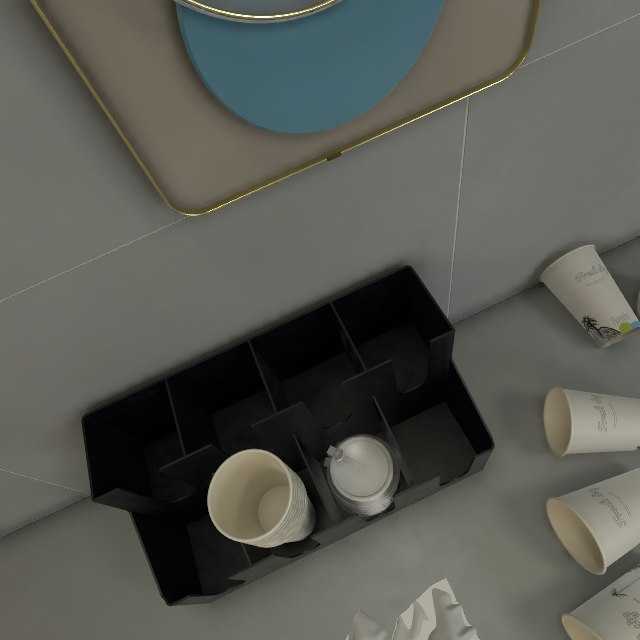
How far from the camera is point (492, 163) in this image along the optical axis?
0.485m

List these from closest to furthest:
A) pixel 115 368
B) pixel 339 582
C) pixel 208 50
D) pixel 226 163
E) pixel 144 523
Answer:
pixel 208 50 → pixel 226 163 → pixel 115 368 → pixel 144 523 → pixel 339 582

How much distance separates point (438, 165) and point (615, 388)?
44.1cm

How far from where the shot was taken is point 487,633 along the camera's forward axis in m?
0.555

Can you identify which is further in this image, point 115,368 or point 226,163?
point 115,368

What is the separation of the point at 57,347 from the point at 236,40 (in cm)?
32.9

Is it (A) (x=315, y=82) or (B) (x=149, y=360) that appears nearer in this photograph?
(A) (x=315, y=82)

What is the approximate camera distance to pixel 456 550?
23.72 inches

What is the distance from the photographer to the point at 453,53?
0.341m

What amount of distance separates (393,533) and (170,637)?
32.1 centimetres

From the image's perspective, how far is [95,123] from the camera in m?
0.301

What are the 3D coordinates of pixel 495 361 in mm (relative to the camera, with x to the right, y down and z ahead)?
(266, 63, 714)

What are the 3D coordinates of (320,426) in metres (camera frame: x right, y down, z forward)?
(0.001, 0.131, 0.578)

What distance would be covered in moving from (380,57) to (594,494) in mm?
523

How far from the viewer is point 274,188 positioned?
400 millimetres

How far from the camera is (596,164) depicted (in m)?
0.561

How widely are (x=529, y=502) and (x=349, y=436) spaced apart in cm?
24.8

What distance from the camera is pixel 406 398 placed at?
0.615 metres

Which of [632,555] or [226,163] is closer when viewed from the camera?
[226,163]

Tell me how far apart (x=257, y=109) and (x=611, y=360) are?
0.630 m

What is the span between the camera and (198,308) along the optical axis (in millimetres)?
484

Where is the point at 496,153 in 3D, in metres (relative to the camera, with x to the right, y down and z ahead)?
(0.178, -0.168, 0.475)

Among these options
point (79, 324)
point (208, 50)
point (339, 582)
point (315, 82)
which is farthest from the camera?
point (339, 582)
